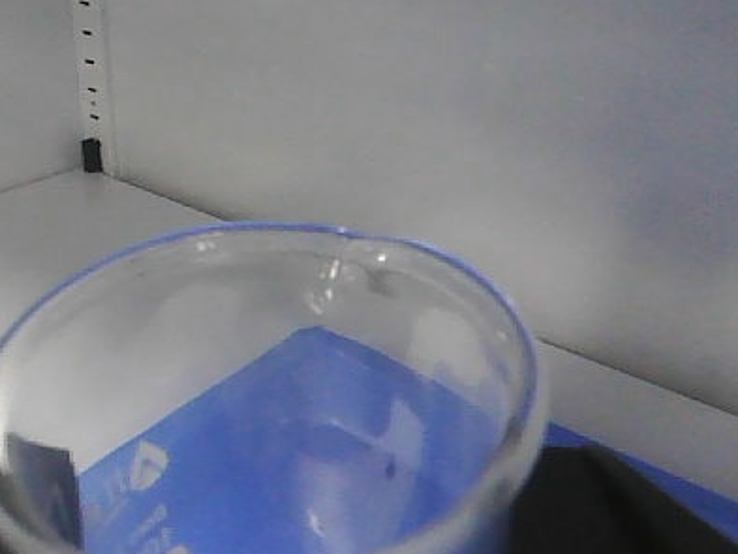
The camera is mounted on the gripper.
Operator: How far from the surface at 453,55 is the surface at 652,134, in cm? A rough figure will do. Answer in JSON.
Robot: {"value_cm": 11}
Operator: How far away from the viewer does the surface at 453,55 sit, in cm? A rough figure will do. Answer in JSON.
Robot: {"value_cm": 47}
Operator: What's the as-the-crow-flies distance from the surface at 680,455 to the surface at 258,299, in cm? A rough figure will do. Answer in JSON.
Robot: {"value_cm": 33}
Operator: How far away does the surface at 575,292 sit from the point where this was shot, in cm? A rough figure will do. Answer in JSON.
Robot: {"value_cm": 48}
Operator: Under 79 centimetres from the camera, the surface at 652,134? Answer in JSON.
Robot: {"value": true}
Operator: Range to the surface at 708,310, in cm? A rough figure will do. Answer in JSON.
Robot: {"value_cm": 44}
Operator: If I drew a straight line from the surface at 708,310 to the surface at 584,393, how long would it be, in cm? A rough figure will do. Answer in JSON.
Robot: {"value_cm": 7}
